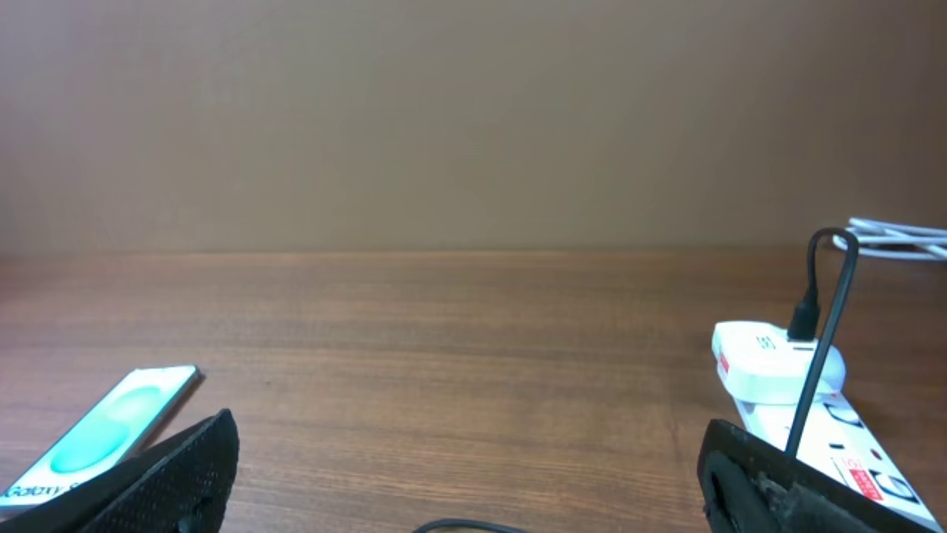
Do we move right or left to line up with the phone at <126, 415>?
Left
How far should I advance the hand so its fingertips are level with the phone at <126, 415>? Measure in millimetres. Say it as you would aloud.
Two hundred twenty-six millimetres
